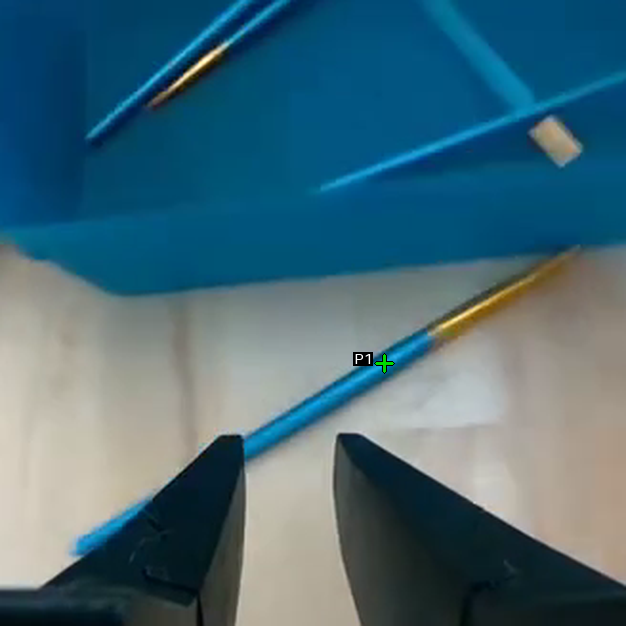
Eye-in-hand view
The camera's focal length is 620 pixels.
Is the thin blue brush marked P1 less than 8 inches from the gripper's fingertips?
yes
